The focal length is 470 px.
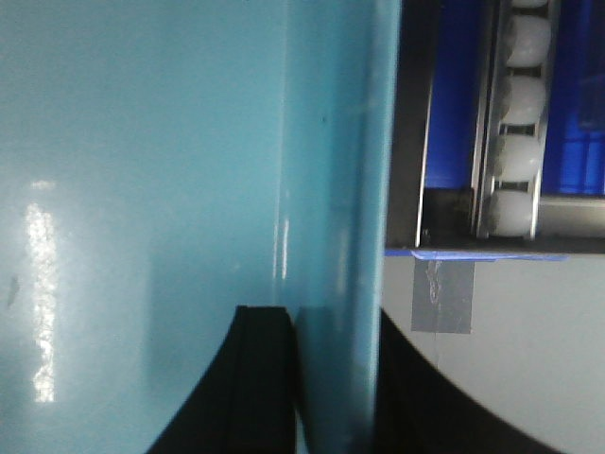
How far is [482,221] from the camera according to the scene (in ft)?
0.934

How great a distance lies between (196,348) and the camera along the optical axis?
0.168 metres

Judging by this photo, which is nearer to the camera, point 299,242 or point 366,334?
point 366,334

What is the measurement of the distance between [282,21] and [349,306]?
0.397ft

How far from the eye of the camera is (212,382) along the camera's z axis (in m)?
0.081

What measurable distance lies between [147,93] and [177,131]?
16 mm

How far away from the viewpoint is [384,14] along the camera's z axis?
0.255ft

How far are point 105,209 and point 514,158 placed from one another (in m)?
0.226

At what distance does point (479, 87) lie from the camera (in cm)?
28.8

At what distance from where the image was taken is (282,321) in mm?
105

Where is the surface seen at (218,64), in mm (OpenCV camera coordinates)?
(-29, -50, 162)

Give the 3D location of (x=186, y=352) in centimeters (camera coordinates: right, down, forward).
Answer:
(-4.1, 5.1, 16.8)

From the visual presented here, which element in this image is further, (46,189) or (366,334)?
(46,189)

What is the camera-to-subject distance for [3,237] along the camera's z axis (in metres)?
0.161

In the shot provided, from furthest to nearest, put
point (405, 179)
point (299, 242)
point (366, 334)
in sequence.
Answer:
1. point (405, 179)
2. point (299, 242)
3. point (366, 334)

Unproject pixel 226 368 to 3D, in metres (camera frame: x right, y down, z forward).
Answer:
(-0.014, 0.029, 0.086)

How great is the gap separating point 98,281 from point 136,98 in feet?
0.212

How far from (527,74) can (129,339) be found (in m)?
0.257

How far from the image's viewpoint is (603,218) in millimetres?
300

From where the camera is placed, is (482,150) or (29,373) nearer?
(29,373)

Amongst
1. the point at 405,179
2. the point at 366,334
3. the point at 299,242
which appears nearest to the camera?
the point at 366,334

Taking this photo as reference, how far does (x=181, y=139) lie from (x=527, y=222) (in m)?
0.214

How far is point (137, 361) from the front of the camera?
167 millimetres
